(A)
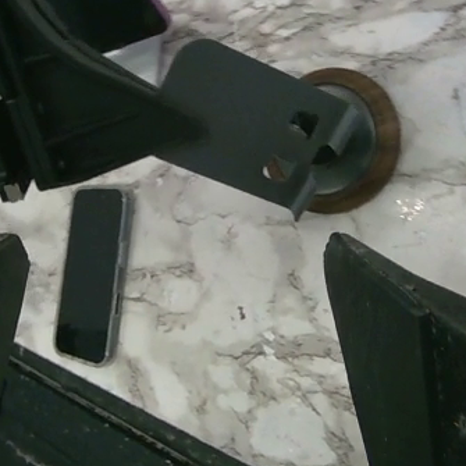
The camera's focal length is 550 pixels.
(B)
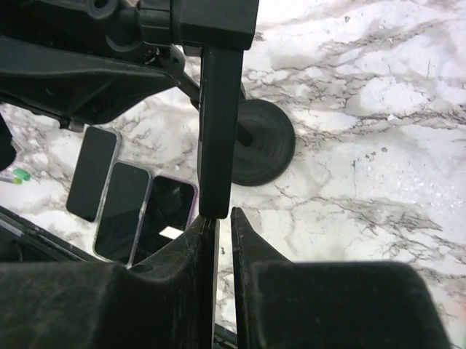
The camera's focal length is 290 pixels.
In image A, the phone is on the left.
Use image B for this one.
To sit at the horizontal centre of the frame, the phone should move right.
